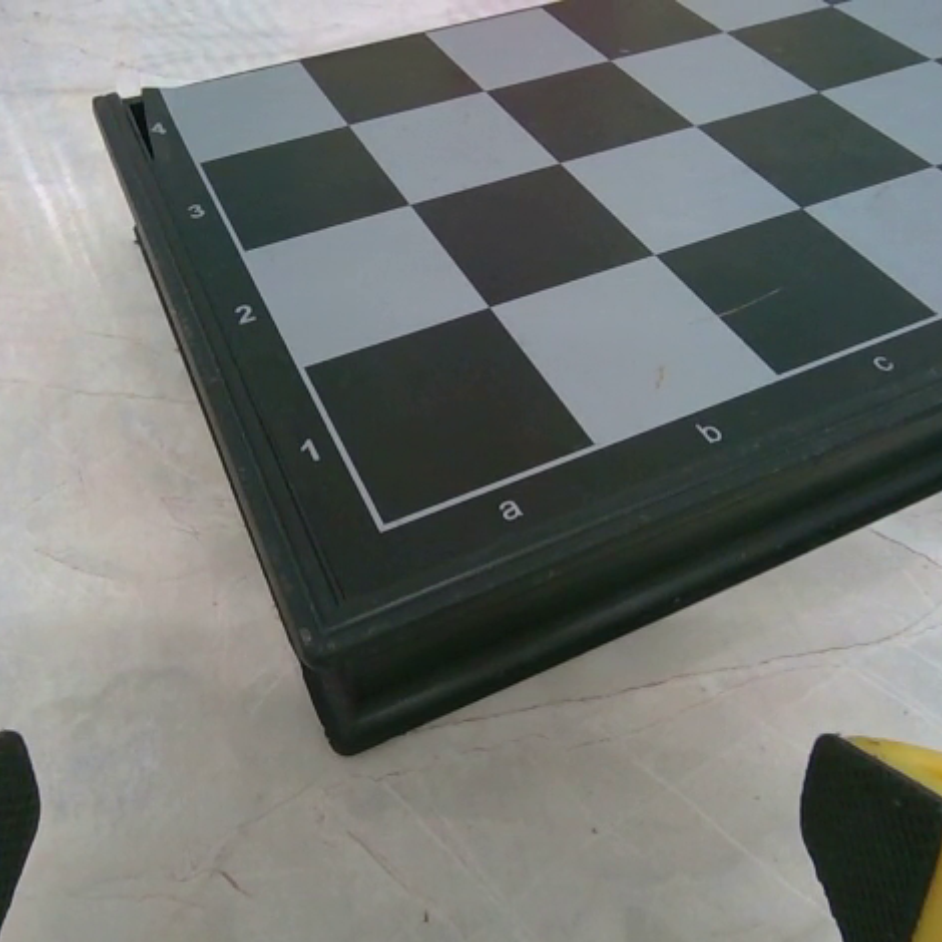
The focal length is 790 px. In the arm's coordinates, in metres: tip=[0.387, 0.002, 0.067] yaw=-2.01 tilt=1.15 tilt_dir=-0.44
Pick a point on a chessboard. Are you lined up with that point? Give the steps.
Chessboard: at (576, 309)
Going straight down, the gripper lands at: (418, 885)
Offset right in the image ≈ 0.032 m
Offset up in the image ≈ 0.096 m
Image right, in the arm's axes = (cos(yaw), sin(yaw)) = (cos(-2.01), sin(-2.01)) = (-0.425, -0.905)
Image up, in the arm's axes = (-sin(yaw), cos(yaw)) = (0.905, -0.425)
Move = offset right * image right + offset up * image up = 0.032 * (-0.425, -0.905) + 0.096 * (0.905, -0.425) = (0.073, -0.070) m
New position = tip + move = (0.387, 0.002) + (0.073, -0.070) = (0.460, -0.068) m
Distance to move = sqrt(0.073^2 + (-0.070)^2) = 0.101 m
Lined up (within 0.02 m)? 0.101 >= 0.02, so no
